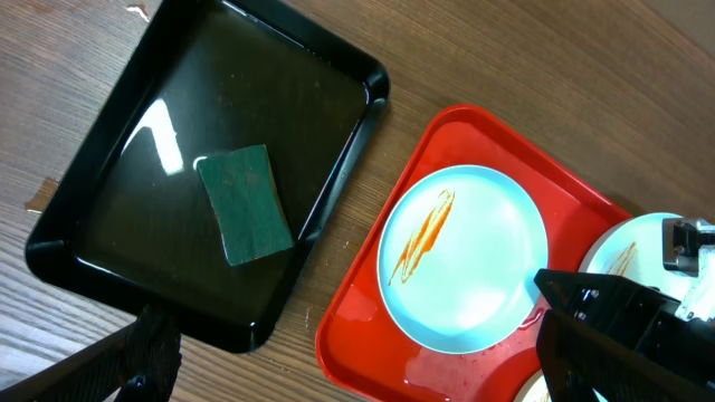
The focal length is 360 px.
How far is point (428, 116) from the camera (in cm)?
36.5
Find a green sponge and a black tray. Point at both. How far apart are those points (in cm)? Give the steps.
Green sponge: pixel (235, 172), depth ≈ 29.1 cm
Black tray: pixel (241, 78), depth ≈ 32.0 cm
Difference in the image plane ≈ 8.6 cm
Depth difference = 32.0 - 29.1 = 2.9 cm
Straight-line distance = √(difference in the image plane² + depth difference²) = √(8.6² + 2.9²) = 9.1 cm
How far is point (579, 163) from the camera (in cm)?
41.1
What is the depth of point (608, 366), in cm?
6.9
